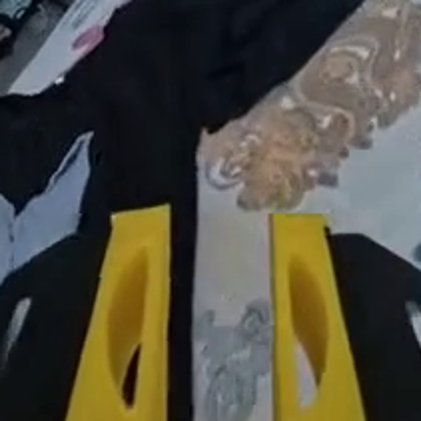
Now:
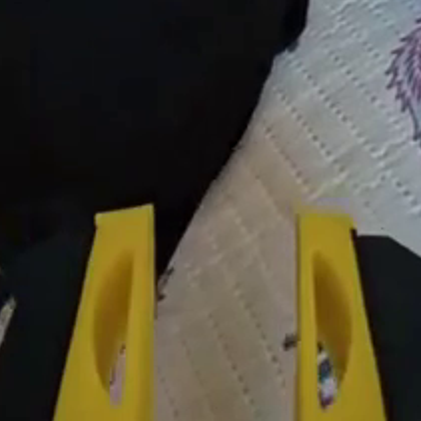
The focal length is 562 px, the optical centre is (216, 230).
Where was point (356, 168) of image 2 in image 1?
out of view
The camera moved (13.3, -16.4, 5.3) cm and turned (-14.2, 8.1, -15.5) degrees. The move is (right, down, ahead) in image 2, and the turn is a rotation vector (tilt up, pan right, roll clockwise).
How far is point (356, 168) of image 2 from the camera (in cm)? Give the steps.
Same point in image 1: out of view, so can't triangulate
Estimated depth ~ 18.8 cm
